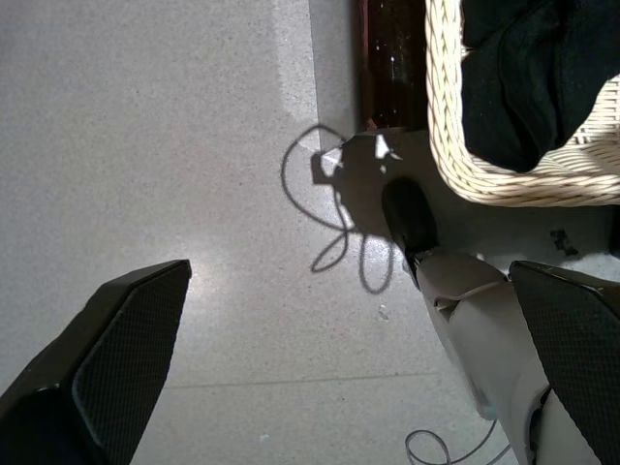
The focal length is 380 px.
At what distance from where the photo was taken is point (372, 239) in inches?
22.00

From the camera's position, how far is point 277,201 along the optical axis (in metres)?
0.567

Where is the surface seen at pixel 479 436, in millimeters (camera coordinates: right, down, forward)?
(269, 311, 580)

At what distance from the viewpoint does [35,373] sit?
6.2 cm

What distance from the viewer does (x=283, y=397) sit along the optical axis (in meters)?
0.625

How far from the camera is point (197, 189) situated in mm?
583

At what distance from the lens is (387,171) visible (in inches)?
21.18

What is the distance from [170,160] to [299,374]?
39.6 centimetres

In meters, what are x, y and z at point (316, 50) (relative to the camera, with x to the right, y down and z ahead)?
(0.015, -0.256, 0.521)

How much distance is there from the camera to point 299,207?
56.4cm

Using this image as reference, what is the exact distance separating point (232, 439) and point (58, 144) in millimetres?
570

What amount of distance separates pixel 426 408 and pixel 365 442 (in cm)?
11.7

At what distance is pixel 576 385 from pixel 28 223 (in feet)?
2.514

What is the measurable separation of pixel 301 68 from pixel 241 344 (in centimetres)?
43.3

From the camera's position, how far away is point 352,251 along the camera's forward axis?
566 millimetres

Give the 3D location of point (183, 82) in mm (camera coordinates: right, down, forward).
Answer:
(-179, -227, 557)

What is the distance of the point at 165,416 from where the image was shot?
664 mm

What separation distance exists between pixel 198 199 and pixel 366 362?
1.201 ft
